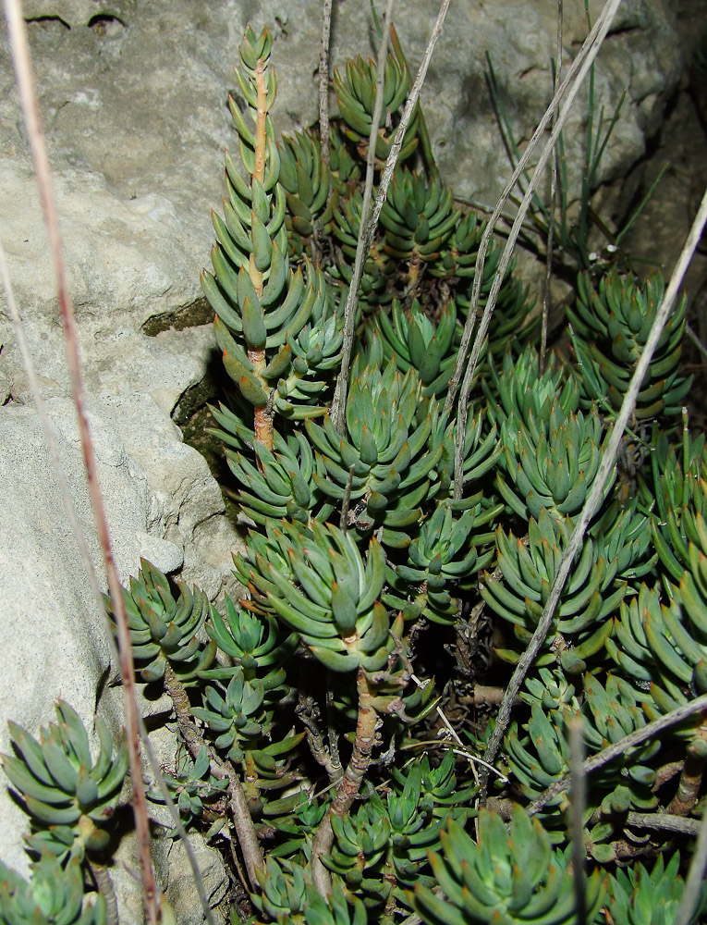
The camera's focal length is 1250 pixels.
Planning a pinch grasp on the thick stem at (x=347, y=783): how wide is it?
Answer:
0.4 cm.
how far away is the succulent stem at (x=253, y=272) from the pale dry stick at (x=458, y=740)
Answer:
11.4 cm.
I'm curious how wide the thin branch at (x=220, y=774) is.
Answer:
0.4 cm.
